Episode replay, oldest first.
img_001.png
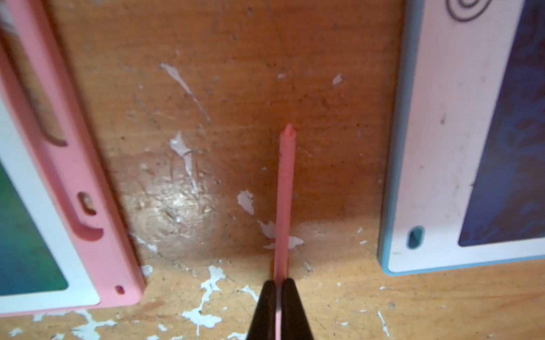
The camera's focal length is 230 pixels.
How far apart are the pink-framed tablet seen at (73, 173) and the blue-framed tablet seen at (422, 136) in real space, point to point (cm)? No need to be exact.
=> ~11 centimetres
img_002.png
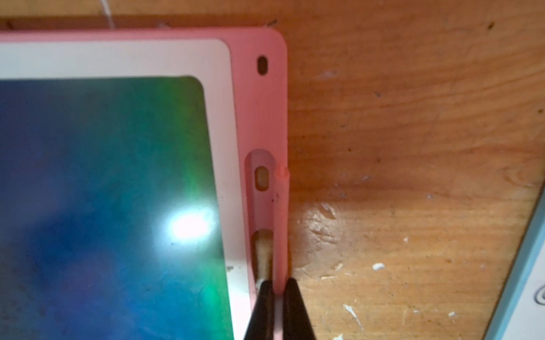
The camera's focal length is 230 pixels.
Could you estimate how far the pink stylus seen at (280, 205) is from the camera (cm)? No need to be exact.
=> ~8 centimetres
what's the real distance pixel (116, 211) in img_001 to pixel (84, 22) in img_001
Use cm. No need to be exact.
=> ~6 centimetres
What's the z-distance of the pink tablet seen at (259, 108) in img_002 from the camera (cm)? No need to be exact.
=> ~7 centimetres
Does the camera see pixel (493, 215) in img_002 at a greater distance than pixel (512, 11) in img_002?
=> yes
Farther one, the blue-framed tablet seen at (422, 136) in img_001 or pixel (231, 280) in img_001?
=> pixel (231, 280) in img_001
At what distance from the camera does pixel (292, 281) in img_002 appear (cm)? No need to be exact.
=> ~9 centimetres
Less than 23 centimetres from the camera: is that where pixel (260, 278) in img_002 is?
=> yes
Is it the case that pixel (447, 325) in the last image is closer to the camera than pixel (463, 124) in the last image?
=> no
